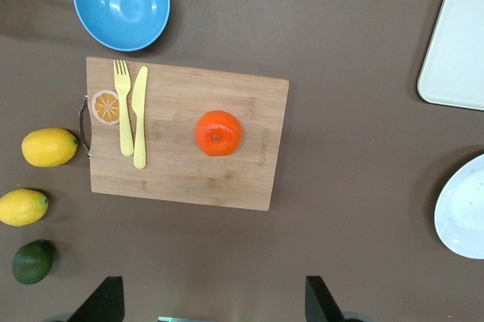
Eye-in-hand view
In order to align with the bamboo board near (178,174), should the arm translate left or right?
left
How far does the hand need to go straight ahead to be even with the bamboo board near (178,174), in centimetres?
roughly 39.7 cm
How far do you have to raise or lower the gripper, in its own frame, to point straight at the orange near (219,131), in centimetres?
up: 8.8 cm
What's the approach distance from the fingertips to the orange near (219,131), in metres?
roughly 0.319 m
